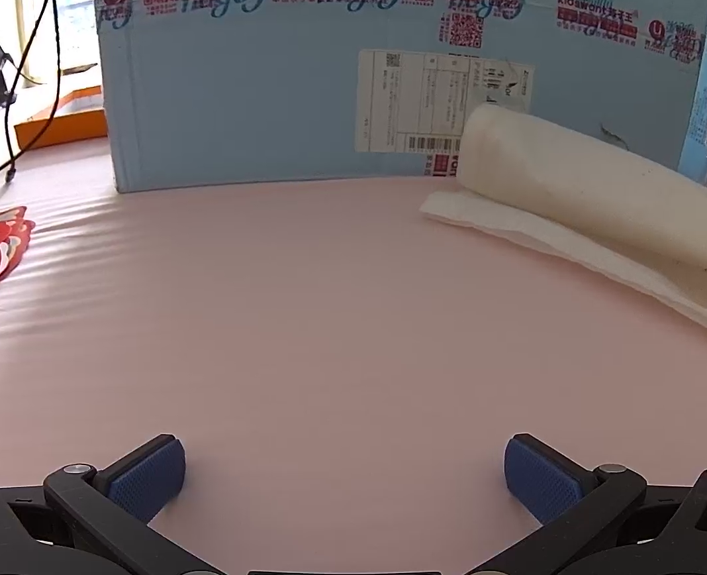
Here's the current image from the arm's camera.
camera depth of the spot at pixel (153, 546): 6 centimeters
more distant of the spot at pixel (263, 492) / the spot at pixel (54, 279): the spot at pixel (54, 279)
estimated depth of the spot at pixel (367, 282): 24 centimeters
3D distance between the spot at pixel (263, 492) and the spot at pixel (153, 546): 8 centimeters
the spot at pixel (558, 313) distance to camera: 23 centimeters
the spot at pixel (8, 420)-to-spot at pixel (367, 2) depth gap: 13 centimeters
